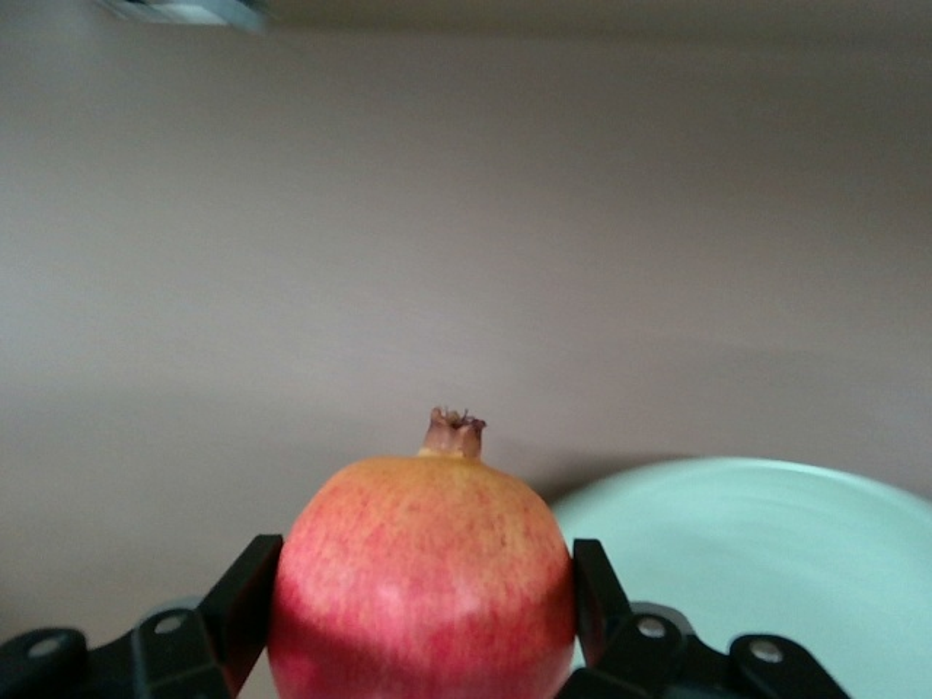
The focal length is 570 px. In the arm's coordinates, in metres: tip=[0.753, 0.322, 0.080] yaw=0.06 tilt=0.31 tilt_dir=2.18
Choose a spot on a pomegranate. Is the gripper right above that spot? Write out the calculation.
Pomegranate: pixel (423, 575)
Spot straight below the gripper: (432, 556)
Gap right in the image ~ 0.010 m
Gap up in the image ~ 0.007 m (as if seen from straight overhead; perspective puts the point's pixel below the landing spot)
Image right, in the arm's axes = (cos(yaw), sin(yaw)) = (cos(0.06), sin(0.06)) = (0.998, 0.060)
Image up, in the arm's axes = (-sin(yaw), cos(yaw)) = (-0.060, 0.998)
Move = gap right * image right + gap up * image up = 0.010 * (0.998, 0.060) + 0.007 * (-0.060, 0.998) = (0.010, 0.008) m
New position = tip + move = (0.753, 0.322) + (0.010, 0.008) = (0.763, 0.330) m
Length of the move = sqrt(0.010**2 + 0.008**2) = 0.013 m
Lined up (within 0.02 m)? 0.013 < 0.02, so yes
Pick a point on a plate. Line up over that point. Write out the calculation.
Plate: pixel (757, 554)
Spot straight below the gripper: (432, 556)
Gap right in the image ~ 0.112 m
Gap up in the image ~ -0.014 m
Image right, in the arm's axes = (cos(yaw), sin(yaw)) = (cos(0.06), sin(0.06)) = (0.998, 0.060)
Image up, in the arm's axes = (-sin(yaw), cos(yaw)) = (-0.060, 0.998)
Move = gap right * image right + gap up * image up = 0.112 * (0.998, 0.060) + (-0.014) * (-0.060, 0.998) = (0.113, -0.007) m
New position = tip + move = (0.753, 0.322) + (0.113, -0.007) = (0.866, 0.315) m
Length of the move = sqrt(0.113**2 + (-0.007)**2) = 0.113 m
Already lined up (within 0.02 m)? 0.113 >= 0.02, so no
